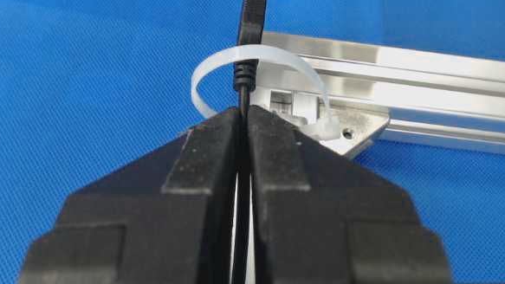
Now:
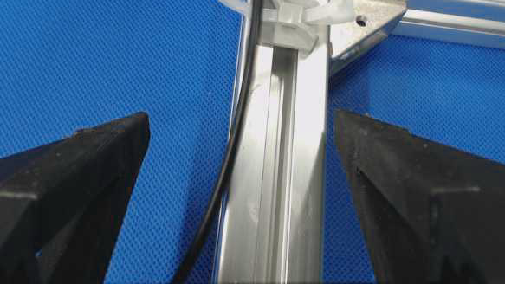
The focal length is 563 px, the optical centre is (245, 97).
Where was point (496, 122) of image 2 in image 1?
[477, 224]
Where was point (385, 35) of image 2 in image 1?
[372, 141]
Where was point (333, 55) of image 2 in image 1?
hidden
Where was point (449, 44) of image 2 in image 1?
[430, 148]
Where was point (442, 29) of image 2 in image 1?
[423, 135]
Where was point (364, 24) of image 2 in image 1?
[350, 137]
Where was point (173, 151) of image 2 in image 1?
hidden
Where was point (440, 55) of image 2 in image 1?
[423, 159]
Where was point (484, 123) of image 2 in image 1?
[466, 225]
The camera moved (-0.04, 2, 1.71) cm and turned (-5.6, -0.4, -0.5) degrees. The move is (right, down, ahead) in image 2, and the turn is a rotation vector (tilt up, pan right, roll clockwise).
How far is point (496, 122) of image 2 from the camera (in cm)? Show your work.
In image 1: (477, 224)
Lens distortion: small
Corrected for the turn = (477, 224) rotated by (5.6, 0.4, 0.5) degrees = (477, 170)
Shift in y = 170 - 122 = 48 px
Pixels from centre = 170 - 97 = 73 px
Depth = (focal length * move down - pixels from centre * move ahead) / shift = (563 * 2 - 73 * 1.71) / 48 = (1126 - 124.83) / 48 = 1001.17 / 48 = 20.9 cm
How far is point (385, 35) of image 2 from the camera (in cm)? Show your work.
In image 1: (372, 141)
Lens distortion: small
Corrected for the turn = (372, 141) rotated by (5.6, 0.4, 0.5) degrees = (376, 87)
Shift in y = 87 - 35 = 52 px
Pixels from centre = 87 - 97 = -10 px
Depth = (focal length * move down - pixels from centre * move ahead) / shift = (563 * 2 - (-10) * 1.71) / 52 = (1126 - (-17.1)) / 52 = 1143.1 / 52 = 22.0 cm
